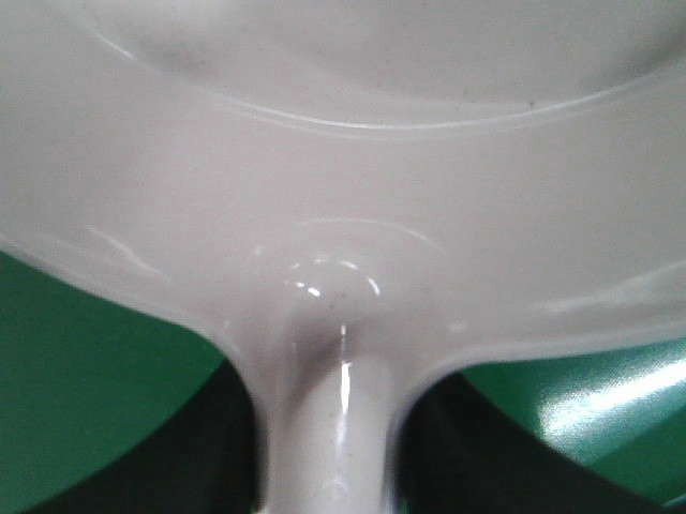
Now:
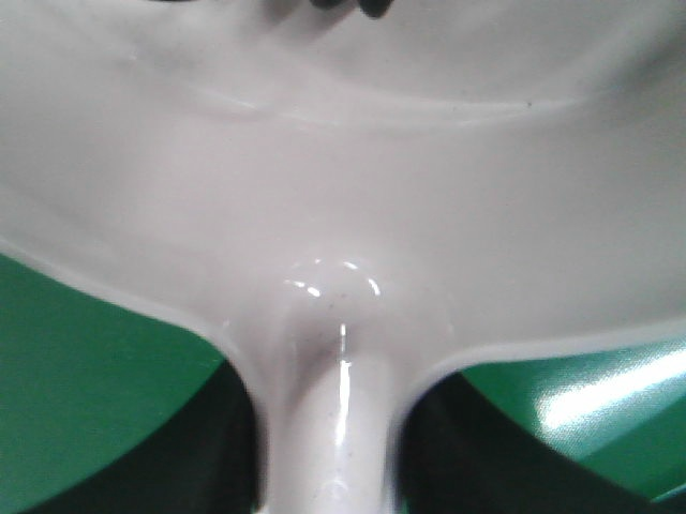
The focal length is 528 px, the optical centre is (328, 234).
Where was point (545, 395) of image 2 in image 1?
[548, 403]
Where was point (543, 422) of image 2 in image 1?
[547, 427]
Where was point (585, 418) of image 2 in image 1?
[590, 424]
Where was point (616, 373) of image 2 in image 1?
[621, 378]
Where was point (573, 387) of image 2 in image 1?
[577, 394]
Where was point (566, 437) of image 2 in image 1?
[570, 443]
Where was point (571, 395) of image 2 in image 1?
[575, 403]
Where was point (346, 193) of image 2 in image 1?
[349, 191]
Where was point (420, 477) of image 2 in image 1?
on the gripper
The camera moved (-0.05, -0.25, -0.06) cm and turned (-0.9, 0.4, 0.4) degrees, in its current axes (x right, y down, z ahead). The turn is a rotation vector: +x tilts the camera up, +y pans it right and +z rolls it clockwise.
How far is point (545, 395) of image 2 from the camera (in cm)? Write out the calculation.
Same point in image 1: (548, 403)
Lens distortion: small
Corrected for the turn = (548, 403) rotated by (0.9, -0.4, -0.4) degrees = (544, 392)
Shift in y = 392 − 395 = -3 px, too small to triangulate
Depth by eye ≈ 20.6 cm
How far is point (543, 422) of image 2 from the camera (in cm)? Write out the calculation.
Same point in image 1: (547, 427)
Lens distortion: small
Corrected for the turn = (547, 427) rotated by (0.9, -0.4, -0.4) degrees = (543, 416)
Shift in y = 416 − 422 = -6 px, too small to triangulate
Depth by eye ≈ 21.6 cm
